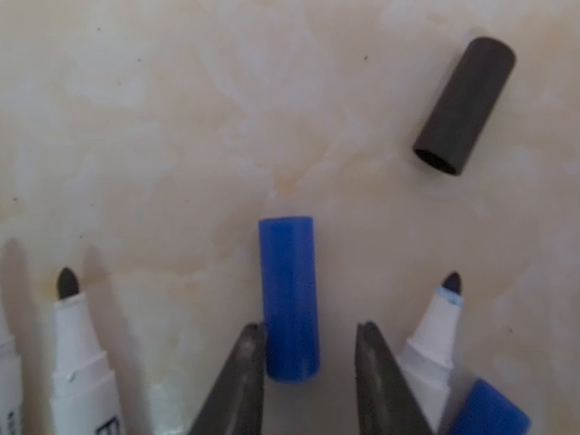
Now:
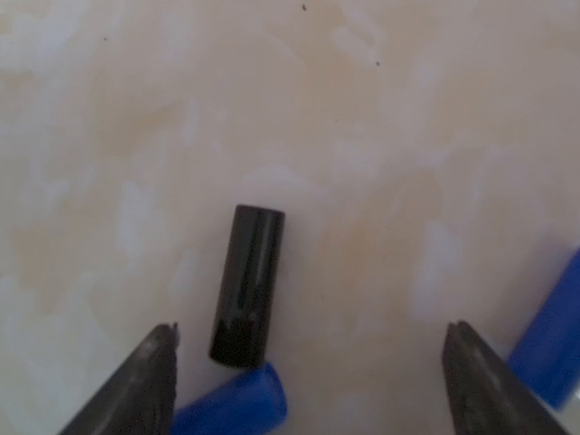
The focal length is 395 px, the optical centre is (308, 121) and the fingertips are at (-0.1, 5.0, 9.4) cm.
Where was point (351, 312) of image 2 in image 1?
[537, 86]
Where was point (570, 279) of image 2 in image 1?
out of view
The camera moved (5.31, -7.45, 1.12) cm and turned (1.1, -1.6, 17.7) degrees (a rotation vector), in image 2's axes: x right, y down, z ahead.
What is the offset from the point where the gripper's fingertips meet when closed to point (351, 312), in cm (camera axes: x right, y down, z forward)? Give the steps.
Same point in image 1: (537, 86)
Lens distortion: small
With the camera's turn undone = (537, 86) rotated by (-1.1, 1.6, -17.7) degrees = (530, 23)
Disparity in y = 23 - 312 = -289 px
Pixels from centre = 23 - 121 = -98 px
Depth = (focal length * move down - pixels from centre * move ahead) / disparity = (395 * (-7.45) - (-98) * 1.12) / (-289) = (-2942.75 - (-109.76)) / (-289) = -2832.99 / (-289) = 9.8 cm
Right of the camera: about 1.1 cm
Down from the camera: about 4.4 cm
From the fingertips = (right, down, depth) - fingertips = (1.1, 4.4, 9.8) - (-0.1, 5.0, 9.4) = (1.2, -0.6, 0.4) cm
Between the fingers? maybe
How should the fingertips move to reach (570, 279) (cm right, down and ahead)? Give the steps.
Same point in image 1: out of view, so can't triangulate
Depth: about 9.4 cm
Right of the camera: about 6.2 cm
Down from the camera: about 3.5 cm
From the fingertips = (right, down, depth) - fingertips = (6.2, 3.5, 9.4) - (-0.1, 5.0, 9.4) = (6.3, -1.5, 0.0) cm
Between the fingers? no
